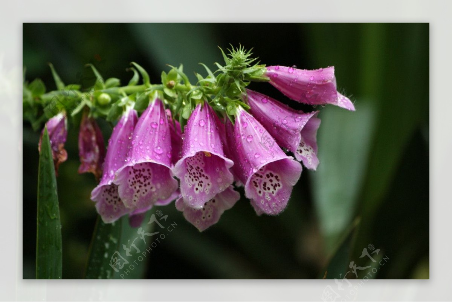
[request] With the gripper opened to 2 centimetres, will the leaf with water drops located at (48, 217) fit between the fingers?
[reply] Yes
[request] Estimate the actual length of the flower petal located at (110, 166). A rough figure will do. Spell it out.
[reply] Five centimetres
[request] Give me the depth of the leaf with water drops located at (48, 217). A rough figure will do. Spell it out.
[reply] Thirty-two centimetres
